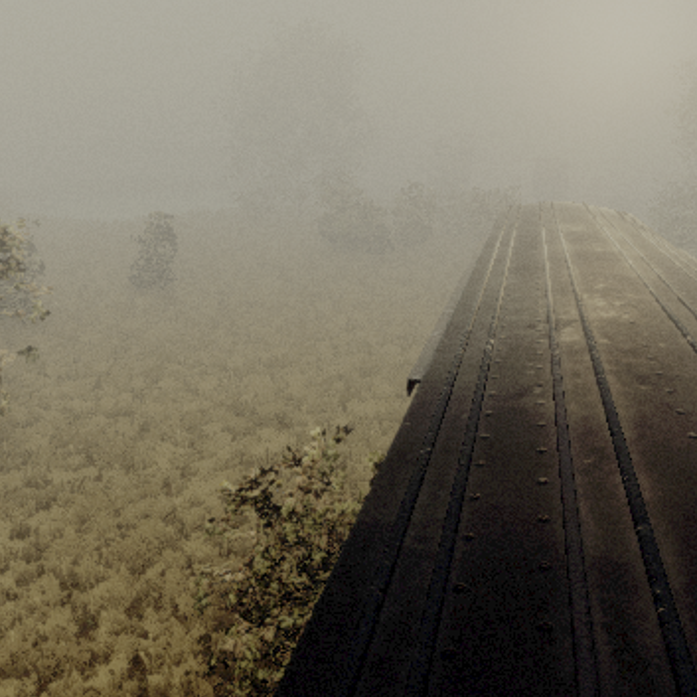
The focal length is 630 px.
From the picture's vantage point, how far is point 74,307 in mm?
26052

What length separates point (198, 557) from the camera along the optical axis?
11331mm

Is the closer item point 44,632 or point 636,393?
point 636,393

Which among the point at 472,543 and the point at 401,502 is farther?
the point at 401,502

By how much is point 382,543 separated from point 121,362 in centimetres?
1907

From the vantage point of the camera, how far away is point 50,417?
54.4ft

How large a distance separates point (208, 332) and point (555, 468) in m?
21.3

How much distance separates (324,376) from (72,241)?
87.3 feet

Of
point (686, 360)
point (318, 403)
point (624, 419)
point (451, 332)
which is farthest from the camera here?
point (318, 403)

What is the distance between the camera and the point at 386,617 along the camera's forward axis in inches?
96.5

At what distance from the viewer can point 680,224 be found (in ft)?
102

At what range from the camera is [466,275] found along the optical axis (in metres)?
8.57

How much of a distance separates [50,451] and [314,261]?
2194cm

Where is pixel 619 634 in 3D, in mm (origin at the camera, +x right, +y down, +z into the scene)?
(929, 977, 2103)

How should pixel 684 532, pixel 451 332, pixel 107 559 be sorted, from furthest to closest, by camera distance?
pixel 107 559, pixel 451 332, pixel 684 532

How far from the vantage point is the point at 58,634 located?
992cm

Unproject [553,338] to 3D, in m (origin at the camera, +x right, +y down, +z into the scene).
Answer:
(1.74, -0.09, 5.14)

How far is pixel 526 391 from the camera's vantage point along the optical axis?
167 inches

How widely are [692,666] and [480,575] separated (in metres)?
0.84

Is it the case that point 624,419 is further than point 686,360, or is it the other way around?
point 686,360

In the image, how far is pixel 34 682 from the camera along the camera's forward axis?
9.44 meters

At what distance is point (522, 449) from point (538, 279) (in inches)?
177
